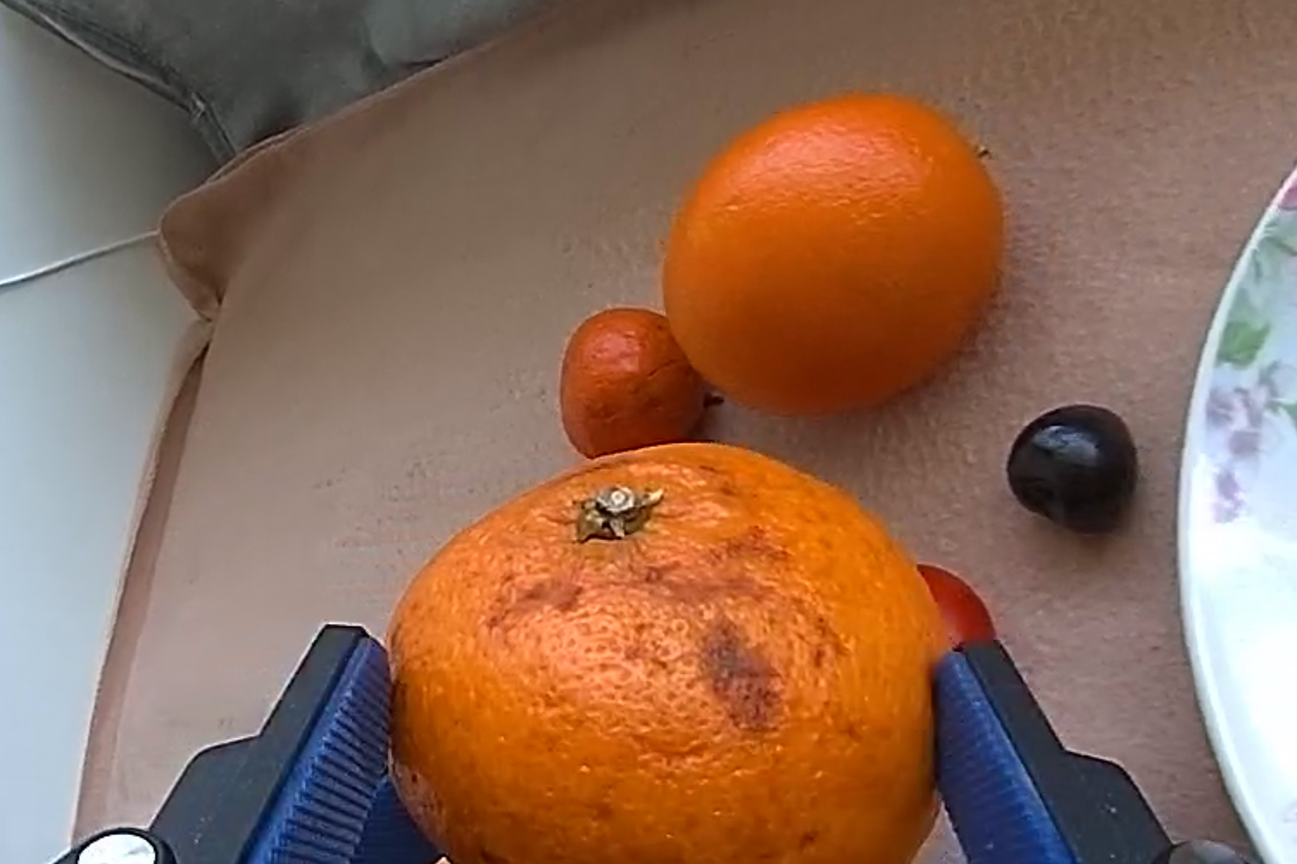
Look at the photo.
**Question:** Working rightmost-first in the camera view, which should be grasped before the other, the dark plum at (1071, 469) or the smooth orange at (832, 254)?
**Answer:** the dark plum

**Question:** If the smooth orange at (832, 254) slid steadily leftward across the picture while the dark plum at (1071, 469) stayed put, would their side-to-side gap shrink at first?
**Answer:** no

**Question:** Suppose the wrist-camera picture is spun 180 degrees. Of the smooth orange at (832, 254) or the dark plum at (1071, 469), which ends up closer to the image's bottom?
**Answer:** the smooth orange

**Question:** When a scanner sweeps this picture from top to bottom, does it reach the smooth orange at (832, 254) earlier than the dark plum at (1071, 469)?
**Answer:** yes

